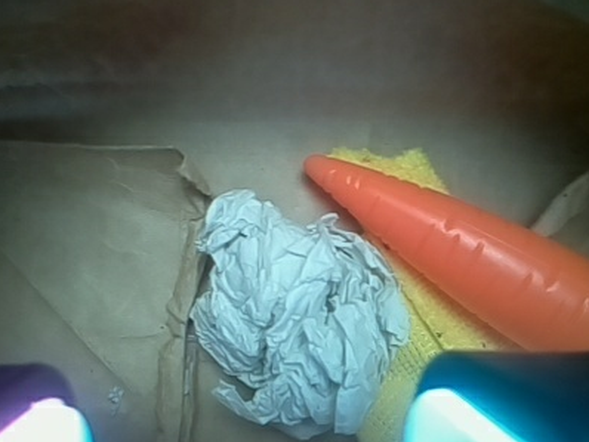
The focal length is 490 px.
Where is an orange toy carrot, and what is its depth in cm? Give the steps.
Position in the image: (545, 296)
Edge pixels: (446, 293), (488, 213)
Span in the image = sqrt((488 - 446)^2 + (293 - 213)^2) = 90 px
Actual span ≈ 2.4 cm
Depth = focal length * actual span / span in the image = 490 * 2.4 / 90 = 13.1 cm
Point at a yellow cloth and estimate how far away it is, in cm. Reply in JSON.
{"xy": [444, 325], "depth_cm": 13.9}
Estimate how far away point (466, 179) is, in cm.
15.5
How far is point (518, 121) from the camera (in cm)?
15.9
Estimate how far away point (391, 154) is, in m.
0.155
